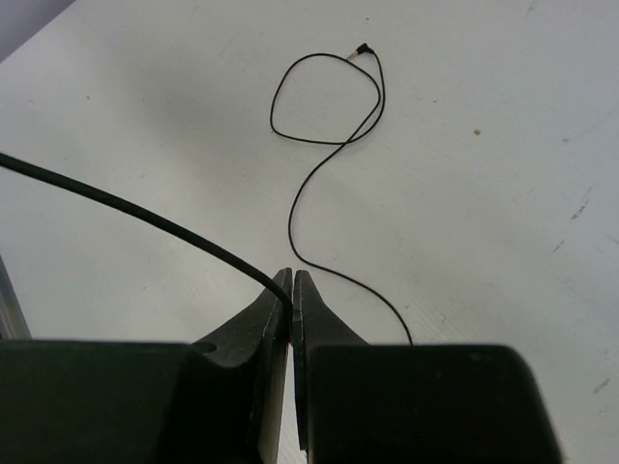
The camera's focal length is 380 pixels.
What is the depth value of the point at 590,136? -> Somewhere near 32.5 cm.
between the point at 474,234 and the point at 82,233 which is further from camera -> The point at 82,233 is the farther one.
Which of the point at 382,268 and the point at 280,170 is at the greater distance from the camera? -> The point at 280,170 is further away.
How far does the camera sit from the point at 400,281? -> Looks like 32.5 cm.
Estimate depth: the point at 355,208. -> Close to 36.3 cm.
